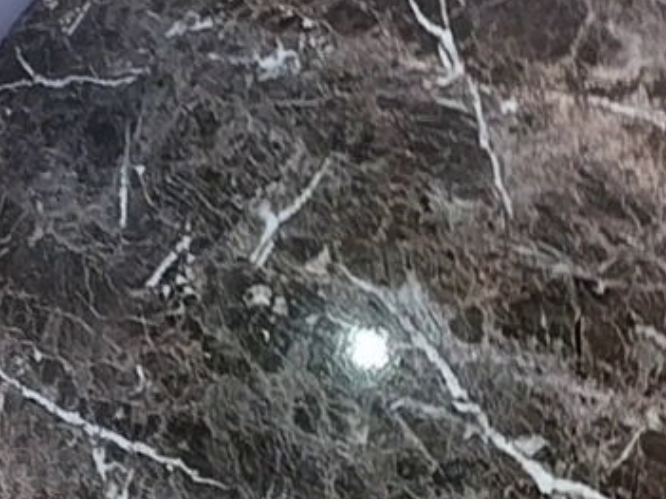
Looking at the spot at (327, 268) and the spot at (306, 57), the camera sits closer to the spot at (327, 268).
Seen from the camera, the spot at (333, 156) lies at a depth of 35.2 cm.
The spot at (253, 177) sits 37.0 cm from the camera.
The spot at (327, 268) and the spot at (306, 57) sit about 14.8 cm from each other.
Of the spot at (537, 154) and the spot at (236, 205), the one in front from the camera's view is the spot at (537, 154).
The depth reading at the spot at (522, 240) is 28.6 cm.
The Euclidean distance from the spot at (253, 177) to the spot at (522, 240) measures 16.0 cm.
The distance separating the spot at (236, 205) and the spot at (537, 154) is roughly 16.8 cm.
